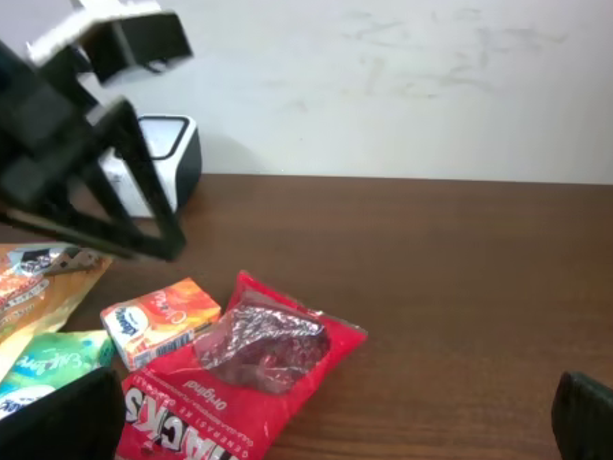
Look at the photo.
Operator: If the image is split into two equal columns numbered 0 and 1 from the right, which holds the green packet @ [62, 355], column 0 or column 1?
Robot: Column 1
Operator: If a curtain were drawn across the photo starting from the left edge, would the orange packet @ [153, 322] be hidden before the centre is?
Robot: Yes
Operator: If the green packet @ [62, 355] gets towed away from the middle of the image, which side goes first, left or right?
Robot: Left
